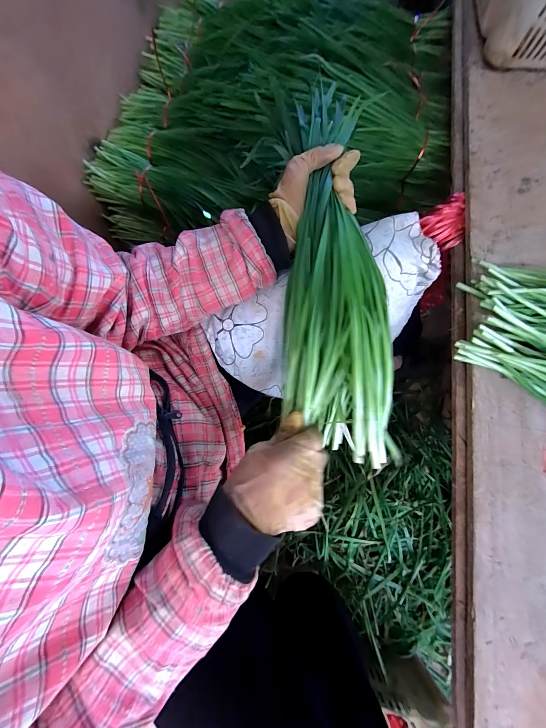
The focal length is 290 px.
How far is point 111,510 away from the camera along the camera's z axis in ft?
0.575

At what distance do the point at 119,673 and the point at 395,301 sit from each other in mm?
416

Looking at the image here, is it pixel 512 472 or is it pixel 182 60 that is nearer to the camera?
pixel 512 472

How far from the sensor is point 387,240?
0.322 meters

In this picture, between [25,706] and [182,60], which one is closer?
[25,706]

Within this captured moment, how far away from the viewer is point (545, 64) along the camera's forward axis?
468 millimetres

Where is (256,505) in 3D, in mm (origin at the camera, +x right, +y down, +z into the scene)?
(-14, 117, 236)

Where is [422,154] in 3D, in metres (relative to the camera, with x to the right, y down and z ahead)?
(0.285, -0.399, 0.545)

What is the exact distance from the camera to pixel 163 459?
0.920 feet

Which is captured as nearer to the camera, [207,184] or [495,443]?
[495,443]

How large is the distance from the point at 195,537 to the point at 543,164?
676 mm

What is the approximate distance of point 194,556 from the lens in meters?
0.219

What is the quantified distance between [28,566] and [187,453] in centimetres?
16.7

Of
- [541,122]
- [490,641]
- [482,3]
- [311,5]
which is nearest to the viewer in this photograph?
[490,641]

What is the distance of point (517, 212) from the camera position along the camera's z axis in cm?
41.6

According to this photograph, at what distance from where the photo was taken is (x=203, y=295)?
0.313m

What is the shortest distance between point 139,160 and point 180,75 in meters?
0.269

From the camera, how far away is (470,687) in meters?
0.278

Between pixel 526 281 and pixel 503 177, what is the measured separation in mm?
194

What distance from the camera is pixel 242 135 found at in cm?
53.6

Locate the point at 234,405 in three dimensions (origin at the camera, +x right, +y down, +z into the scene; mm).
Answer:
(-48, 53, 362)

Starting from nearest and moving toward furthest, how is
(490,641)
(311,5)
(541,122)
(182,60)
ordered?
(490,641), (541,122), (311,5), (182,60)

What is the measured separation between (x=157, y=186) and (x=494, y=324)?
0.598 metres
